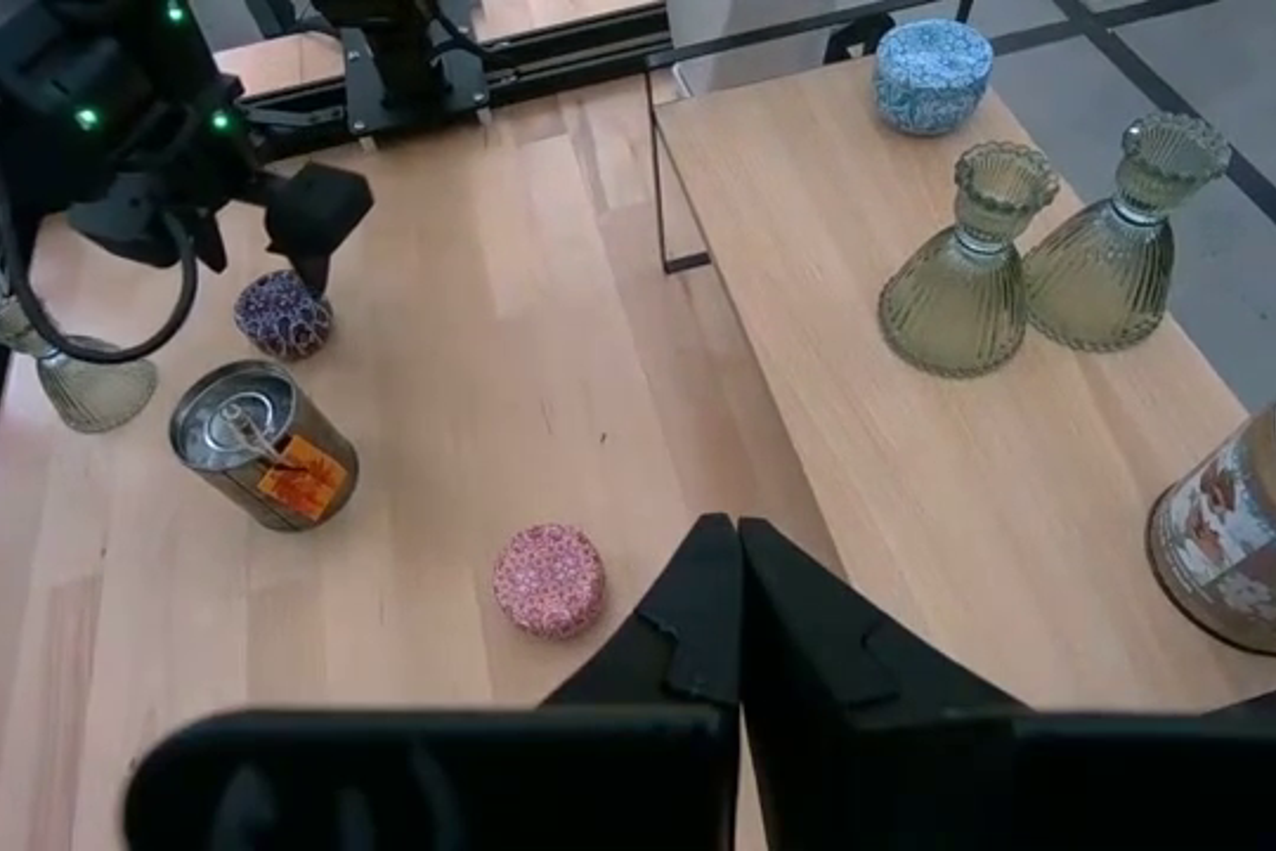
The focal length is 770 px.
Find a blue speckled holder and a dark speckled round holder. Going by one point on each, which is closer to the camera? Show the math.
Blue speckled holder: pixel (936, 50), depth ≈ 41.2 cm
Dark speckled round holder: pixel (284, 320), depth ≈ 54.4 cm
Compare the depths: 41.2 < 54.4
Closer: blue speckled holder
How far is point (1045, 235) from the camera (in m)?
0.391
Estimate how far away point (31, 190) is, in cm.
37.5
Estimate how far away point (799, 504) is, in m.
0.484
